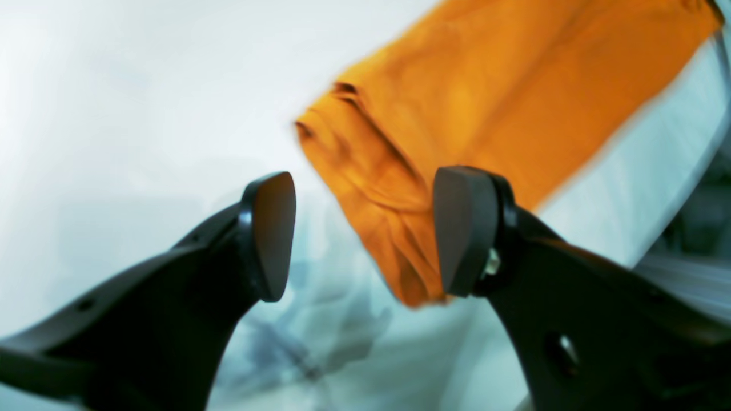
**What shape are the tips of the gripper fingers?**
Rounded and blunt

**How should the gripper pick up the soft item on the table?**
Pinch a raised fold or edge of the cloth between the fingers and lift it gently.

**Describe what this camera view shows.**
A piece of orange cloth lies folded and wrinkled on a smooth, pale surface. Two dark gripper fingers reach in from the bottom of the view, one on each side. The background at the right edge is dark and blurry.

**The point near (x=456, y=103) from point (x=557, y=381), distance? Use cm. Digits only.**
16.6

